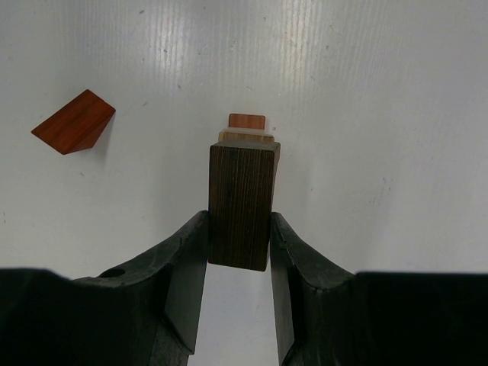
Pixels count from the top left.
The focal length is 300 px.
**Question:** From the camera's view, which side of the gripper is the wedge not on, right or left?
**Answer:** right

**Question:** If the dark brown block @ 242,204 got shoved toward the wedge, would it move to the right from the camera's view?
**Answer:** no

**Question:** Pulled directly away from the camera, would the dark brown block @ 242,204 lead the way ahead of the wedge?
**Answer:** no

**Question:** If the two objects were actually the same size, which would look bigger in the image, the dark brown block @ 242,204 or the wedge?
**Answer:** the dark brown block

